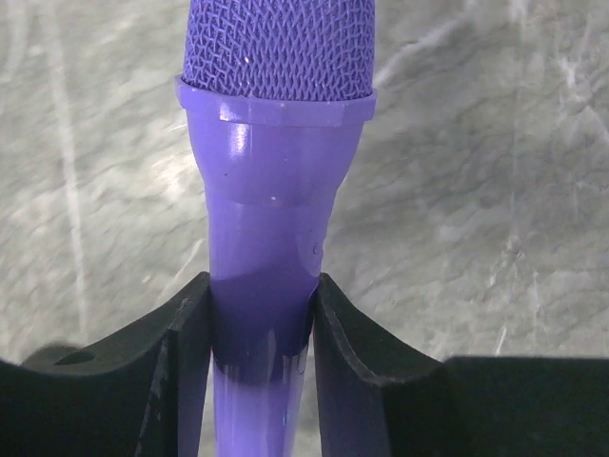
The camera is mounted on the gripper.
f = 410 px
For this image, determine the depth of the surface at column 105, row 169.
Answer:
around 22.0 cm
Tell me if the surface at column 200, row 248 is beyond 30 cm from the camera.
Answer:
no
The surface at column 115, row 202: more than 11 cm from the lens or not?
Answer:
yes
I'd like the distance from the camera to the surface at column 168, row 411.
Answer:
around 7.6 cm
